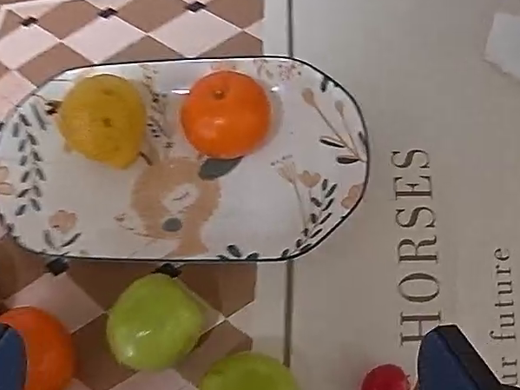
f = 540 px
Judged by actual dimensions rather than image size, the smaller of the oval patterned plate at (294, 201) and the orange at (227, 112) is the orange.
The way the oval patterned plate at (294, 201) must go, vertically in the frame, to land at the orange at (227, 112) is up.
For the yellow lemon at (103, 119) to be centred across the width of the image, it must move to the right.
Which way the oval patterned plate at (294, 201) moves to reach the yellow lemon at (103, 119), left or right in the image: left.
